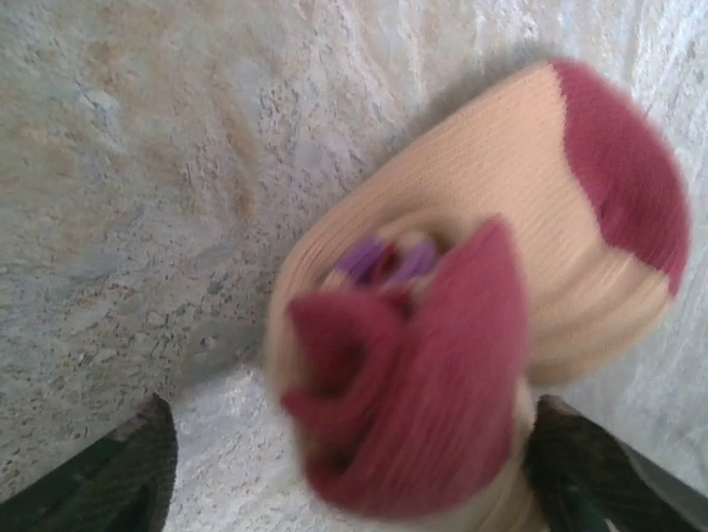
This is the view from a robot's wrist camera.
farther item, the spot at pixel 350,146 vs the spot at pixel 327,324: The spot at pixel 350,146
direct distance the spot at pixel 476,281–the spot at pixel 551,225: 6.2 centimeters
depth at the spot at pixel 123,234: 8.4 centimeters
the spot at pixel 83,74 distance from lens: 7.5 centimeters
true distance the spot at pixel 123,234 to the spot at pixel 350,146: 5.0 centimeters
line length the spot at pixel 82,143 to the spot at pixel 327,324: 5.1 centimeters
